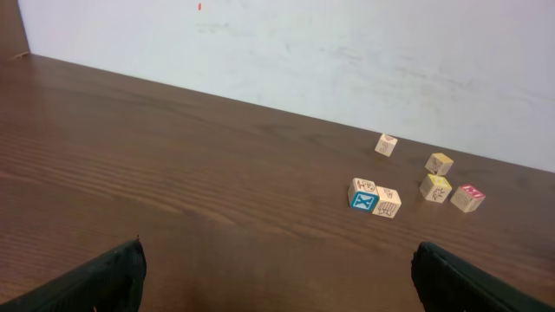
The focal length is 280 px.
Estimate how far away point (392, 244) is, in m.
0.34
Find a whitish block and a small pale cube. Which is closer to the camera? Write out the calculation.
Whitish block: pixel (440, 163), depth ≈ 50.4 cm
Small pale cube: pixel (362, 193), depth ≈ 37.3 cm
Compare the depths: 37.3 < 50.4
Answer: small pale cube
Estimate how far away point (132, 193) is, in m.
0.33
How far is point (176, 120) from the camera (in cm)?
48.8
